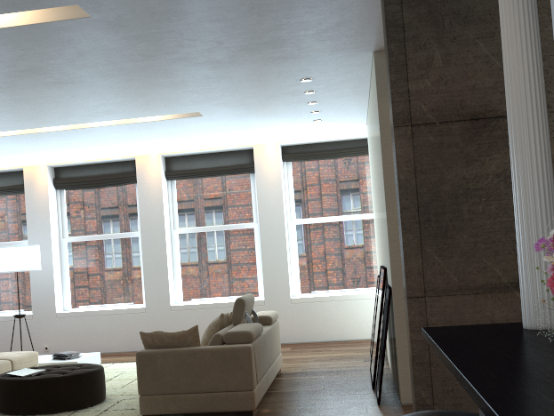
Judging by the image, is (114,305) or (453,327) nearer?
(453,327)

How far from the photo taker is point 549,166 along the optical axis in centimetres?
342

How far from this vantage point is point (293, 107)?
356 inches

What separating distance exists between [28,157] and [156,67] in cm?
525

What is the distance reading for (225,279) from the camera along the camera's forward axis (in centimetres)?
1221

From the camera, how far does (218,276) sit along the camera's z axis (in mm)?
12224

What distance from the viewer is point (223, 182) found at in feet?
40.5

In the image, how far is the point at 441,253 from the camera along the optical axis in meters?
4.66

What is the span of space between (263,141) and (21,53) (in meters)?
5.89

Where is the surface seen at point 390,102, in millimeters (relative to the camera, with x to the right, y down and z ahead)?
(677, -629, 4795)

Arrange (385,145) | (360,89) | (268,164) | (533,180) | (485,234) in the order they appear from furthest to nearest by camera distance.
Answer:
(268,164) > (360,89) > (385,145) > (485,234) > (533,180)

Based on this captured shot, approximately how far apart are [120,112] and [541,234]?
19.5ft

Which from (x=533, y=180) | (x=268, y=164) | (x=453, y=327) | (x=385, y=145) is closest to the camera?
(x=533, y=180)

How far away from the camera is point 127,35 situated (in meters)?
5.70

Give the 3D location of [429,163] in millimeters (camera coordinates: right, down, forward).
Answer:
(890, -261, 4690)

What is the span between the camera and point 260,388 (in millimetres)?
6929

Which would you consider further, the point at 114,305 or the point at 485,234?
the point at 114,305

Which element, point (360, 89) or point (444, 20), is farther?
point (360, 89)

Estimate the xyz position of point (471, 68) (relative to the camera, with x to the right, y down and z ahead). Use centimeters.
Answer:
(113, -81, 470)

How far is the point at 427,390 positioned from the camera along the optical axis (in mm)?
4624

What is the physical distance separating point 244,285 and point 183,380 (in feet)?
18.4

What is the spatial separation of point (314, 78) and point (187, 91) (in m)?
1.24

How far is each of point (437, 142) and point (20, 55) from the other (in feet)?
10.7
